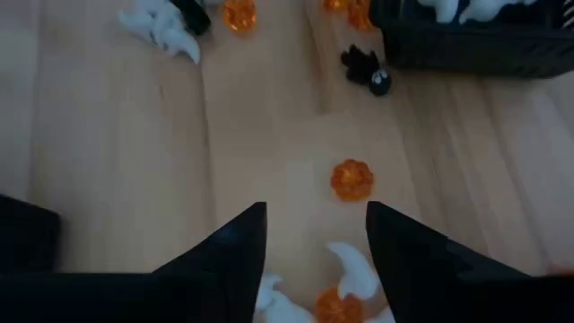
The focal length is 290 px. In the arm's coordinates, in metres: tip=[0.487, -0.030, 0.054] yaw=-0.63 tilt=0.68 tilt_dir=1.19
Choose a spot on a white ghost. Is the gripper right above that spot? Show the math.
White ghost: at (353, 268)
Going straight down, the gripper lands at: (329, 224)
Error right in the picture ≈ 0.012 m
Error up in the picture ≈ -0.022 m
Picture right, in the arm's axes = (cos(yaw), sin(yaw)) = (cos(-0.63), sin(-0.63)) = (0.808, -0.589)
Picture up, in the arm's axes = (-sin(yaw), cos(yaw)) = (0.589, 0.808)
Move = error right * picture right + error up * picture up = 0.012 * (0.808, -0.589) + (-0.022) * (0.589, 0.808) = (-0.003, -0.025) m
Goal = tip + move = (0.487, -0.030) + (-0.003, -0.025) = (0.484, -0.055) m
Length of the move = sqrt((-0.003)^2 + (-0.025)^2) = 0.025 m
Lined up (within 0.02 m)? 0.025 >= 0.02, so no
